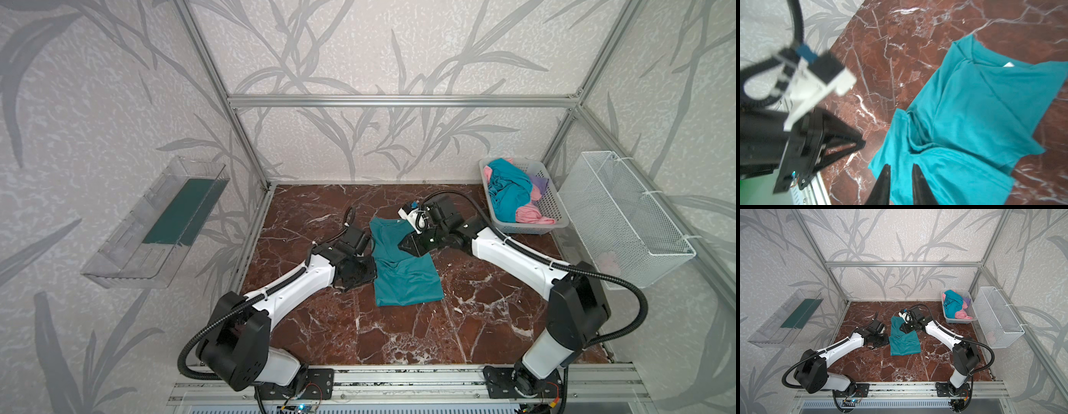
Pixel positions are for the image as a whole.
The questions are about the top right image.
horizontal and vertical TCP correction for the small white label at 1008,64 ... right by 20.5 cm, up by 5.1 cm
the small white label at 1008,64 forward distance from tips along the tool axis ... 15.9 cm
